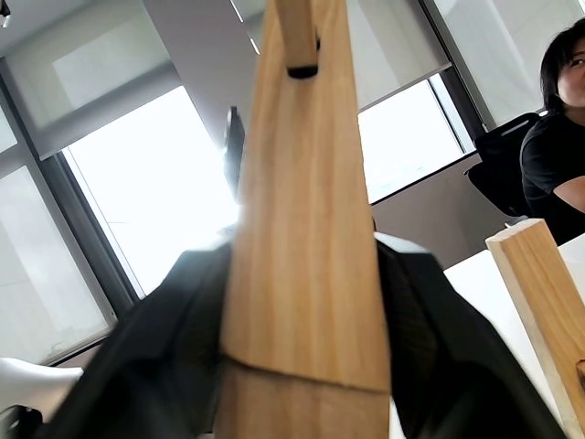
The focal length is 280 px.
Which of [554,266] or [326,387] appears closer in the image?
[326,387]

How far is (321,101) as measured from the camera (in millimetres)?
95

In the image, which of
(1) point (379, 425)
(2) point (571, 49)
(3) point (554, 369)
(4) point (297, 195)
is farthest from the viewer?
(2) point (571, 49)

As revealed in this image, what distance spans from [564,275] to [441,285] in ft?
0.68

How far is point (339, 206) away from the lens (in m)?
0.08

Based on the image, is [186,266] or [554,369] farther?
[554,369]

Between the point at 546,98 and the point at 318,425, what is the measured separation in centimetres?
124.2

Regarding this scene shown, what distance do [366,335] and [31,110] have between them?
8.518 feet

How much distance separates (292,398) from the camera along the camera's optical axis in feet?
0.21

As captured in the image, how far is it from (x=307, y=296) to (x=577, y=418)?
0.823ft

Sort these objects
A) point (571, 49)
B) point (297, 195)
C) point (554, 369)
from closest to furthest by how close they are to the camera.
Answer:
point (297, 195) < point (554, 369) < point (571, 49)

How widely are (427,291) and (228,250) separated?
5.1 centimetres

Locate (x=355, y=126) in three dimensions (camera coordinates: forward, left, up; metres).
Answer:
(0.092, -0.019, 0.035)

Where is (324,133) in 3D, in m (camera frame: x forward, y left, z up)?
(0.091, -0.009, 0.032)

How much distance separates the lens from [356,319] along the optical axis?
68 mm

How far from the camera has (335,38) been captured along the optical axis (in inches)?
4.07

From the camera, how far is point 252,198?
85 mm

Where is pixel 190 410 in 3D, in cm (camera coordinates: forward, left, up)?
(6.0, 2.3, -3.9)

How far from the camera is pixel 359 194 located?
0.08 meters

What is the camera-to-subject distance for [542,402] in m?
0.05

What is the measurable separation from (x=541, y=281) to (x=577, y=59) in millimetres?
1038

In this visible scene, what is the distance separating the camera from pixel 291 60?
0.10 m

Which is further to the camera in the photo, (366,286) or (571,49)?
(571,49)
